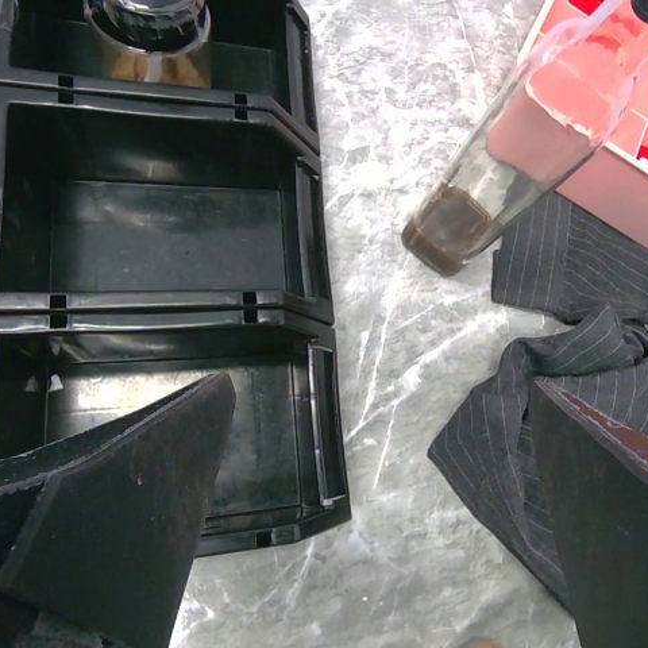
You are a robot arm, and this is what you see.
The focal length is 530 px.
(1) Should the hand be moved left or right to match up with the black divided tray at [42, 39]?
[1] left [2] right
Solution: [1]
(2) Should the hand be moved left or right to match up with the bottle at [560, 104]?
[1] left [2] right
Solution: [2]
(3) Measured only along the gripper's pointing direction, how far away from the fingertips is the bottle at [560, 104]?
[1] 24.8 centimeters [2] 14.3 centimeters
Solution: [2]
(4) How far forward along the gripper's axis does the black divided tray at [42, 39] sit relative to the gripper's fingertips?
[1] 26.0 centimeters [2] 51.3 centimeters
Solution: [1]
